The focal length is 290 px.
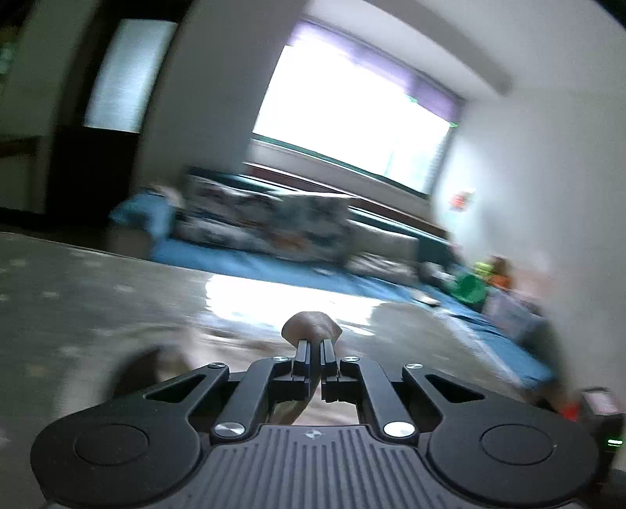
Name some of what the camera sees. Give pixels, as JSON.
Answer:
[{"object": "window", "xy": [352, 117]}]

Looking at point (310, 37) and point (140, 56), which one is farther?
point (310, 37)

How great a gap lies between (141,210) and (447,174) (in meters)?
2.923

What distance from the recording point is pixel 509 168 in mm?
2031

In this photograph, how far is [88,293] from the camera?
35.5 centimetres

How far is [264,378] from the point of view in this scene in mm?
91

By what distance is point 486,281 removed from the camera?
6.856 ft

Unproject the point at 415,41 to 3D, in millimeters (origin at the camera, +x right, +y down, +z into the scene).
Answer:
(917, -2138, 1893)

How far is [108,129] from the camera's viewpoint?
157.8 centimetres

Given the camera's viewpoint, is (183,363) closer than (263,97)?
Yes

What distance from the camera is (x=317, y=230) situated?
191.0 cm

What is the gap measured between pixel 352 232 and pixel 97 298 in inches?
71.13

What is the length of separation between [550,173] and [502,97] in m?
1.057

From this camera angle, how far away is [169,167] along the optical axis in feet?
5.598

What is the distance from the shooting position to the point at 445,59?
6.494 ft

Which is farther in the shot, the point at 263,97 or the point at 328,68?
the point at 328,68

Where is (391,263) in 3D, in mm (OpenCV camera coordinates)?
(551, -93, 2068)

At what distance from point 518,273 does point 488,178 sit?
96.4 cm
